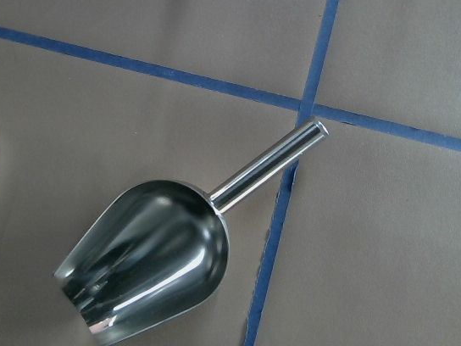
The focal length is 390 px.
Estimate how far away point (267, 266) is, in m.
0.32
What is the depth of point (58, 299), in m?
0.32
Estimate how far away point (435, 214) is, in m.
0.31
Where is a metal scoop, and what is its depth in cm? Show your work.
Pixel: (150, 260)
Endpoints: (75, 305), (298, 156)
Apparent span = √((298 - 75)² + (305 - 156)²) = 268 px
True span ≈ 20.5 cm
Distance from the camera = focal length × true span / apparent span = 390 × 20.5 / 268 = 29.8 cm
